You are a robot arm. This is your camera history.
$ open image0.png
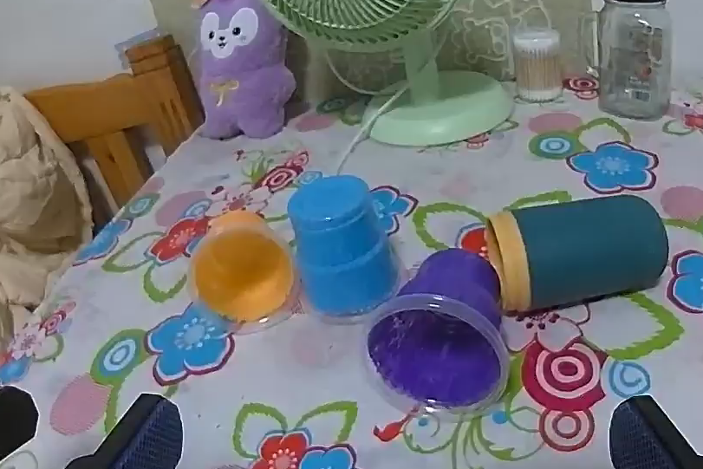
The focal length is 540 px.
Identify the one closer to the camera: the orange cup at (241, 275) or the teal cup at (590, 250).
the teal cup

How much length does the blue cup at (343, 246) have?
approx. 9.3 centimeters

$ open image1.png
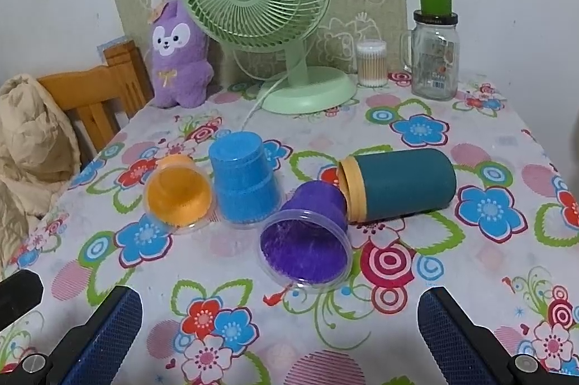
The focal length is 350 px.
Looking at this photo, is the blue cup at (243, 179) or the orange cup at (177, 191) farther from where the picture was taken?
the orange cup

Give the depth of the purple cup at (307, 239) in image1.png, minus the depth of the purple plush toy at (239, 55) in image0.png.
-30.1 centimeters

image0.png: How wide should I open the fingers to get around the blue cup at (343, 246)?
approx. 6.1 centimeters

